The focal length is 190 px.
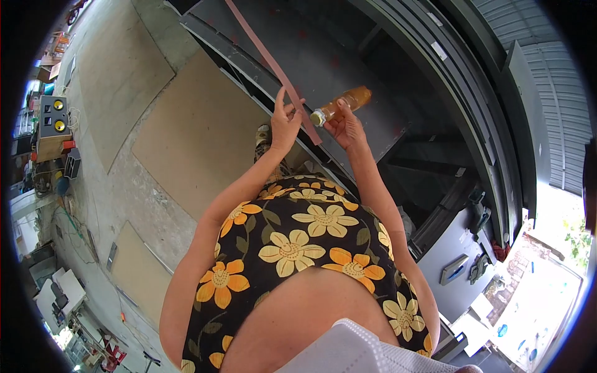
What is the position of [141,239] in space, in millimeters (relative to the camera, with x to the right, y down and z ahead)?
(-1392, 444, 1152)

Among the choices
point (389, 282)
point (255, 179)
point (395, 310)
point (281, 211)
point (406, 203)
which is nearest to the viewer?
point (395, 310)

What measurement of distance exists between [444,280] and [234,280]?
2.586ft

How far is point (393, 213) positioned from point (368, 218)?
15.0 centimetres

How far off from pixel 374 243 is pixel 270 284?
0.475 feet

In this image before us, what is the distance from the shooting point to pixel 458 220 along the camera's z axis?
53.0 centimetres

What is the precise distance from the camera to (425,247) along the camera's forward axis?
560 mm

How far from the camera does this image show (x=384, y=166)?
145.7 centimetres

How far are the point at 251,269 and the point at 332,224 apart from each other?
0.12m

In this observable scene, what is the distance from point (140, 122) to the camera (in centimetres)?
95.2

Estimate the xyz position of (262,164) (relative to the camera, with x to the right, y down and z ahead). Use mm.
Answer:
(-87, -49, 393)

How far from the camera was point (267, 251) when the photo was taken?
0.21m

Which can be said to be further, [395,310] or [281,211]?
[281,211]

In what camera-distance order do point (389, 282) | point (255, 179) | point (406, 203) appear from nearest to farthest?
point (389, 282), point (255, 179), point (406, 203)

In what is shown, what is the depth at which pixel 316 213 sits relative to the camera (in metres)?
0.28

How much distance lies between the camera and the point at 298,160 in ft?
4.09

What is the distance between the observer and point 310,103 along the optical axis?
0.55 m

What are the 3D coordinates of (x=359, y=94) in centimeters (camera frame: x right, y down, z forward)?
(13.9, -23.4, 42.9)

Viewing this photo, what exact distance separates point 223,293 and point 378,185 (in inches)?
13.90

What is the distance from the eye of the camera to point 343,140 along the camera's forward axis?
433mm

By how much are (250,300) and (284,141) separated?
32.0cm

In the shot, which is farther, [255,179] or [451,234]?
[451,234]

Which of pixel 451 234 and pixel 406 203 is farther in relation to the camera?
pixel 406 203
